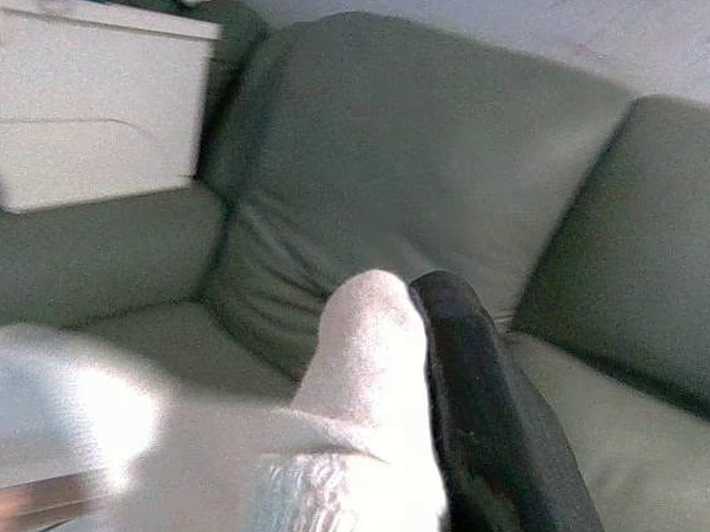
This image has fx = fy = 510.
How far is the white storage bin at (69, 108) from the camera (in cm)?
70.2
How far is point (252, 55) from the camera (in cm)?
95.7
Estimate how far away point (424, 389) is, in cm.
6.6
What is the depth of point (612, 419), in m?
0.640
